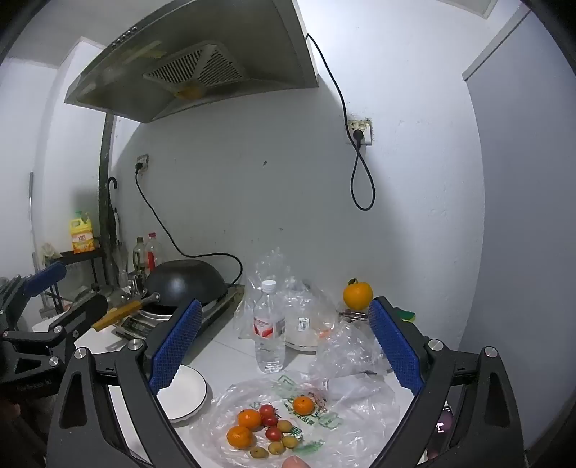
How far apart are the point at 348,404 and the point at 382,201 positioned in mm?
604

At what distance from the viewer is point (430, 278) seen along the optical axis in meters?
0.66

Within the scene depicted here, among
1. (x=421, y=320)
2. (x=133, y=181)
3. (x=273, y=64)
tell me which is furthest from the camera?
(x=133, y=181)

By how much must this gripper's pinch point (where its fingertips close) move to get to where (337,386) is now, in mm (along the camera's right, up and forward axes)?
(98, -245, 206)

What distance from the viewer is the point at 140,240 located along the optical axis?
886mm

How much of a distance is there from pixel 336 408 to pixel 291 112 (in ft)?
2.88

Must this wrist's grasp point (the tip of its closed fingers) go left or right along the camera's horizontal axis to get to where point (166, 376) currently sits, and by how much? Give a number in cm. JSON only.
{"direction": "left", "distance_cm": 5.0}

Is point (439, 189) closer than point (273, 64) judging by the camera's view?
No

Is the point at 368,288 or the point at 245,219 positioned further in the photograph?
the point at 245,219

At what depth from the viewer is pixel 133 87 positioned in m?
0.57

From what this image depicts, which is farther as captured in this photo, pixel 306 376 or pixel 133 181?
pixel 133 181

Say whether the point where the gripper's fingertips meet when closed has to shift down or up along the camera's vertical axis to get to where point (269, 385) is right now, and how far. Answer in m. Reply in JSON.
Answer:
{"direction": "down", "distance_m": 0.269}

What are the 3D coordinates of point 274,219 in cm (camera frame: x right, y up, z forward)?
(-3.9, 5.5, 78.7)

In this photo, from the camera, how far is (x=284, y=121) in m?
0.73

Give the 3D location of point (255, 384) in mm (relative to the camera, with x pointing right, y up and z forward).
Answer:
(-58, -297, 366)

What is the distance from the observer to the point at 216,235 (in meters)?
0.85

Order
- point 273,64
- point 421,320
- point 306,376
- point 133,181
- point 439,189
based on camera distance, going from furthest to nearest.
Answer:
1. point 133,181
2. point 421,320
3. point 439,189
4. point 273,64
5. point 306,376

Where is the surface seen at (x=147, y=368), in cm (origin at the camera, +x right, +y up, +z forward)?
(-5.2, -5.0, 6.0)

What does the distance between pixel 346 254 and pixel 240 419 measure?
1.951 ft

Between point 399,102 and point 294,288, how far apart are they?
2.415ft

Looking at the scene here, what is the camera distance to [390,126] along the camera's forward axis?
25.22 inches

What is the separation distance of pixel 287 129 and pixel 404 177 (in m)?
0.45

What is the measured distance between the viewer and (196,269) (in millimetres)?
681

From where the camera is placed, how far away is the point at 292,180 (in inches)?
29.67

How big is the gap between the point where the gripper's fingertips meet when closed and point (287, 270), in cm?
51.2

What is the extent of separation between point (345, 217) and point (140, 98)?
38.91 inches

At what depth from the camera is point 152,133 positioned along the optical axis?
89.7 cm
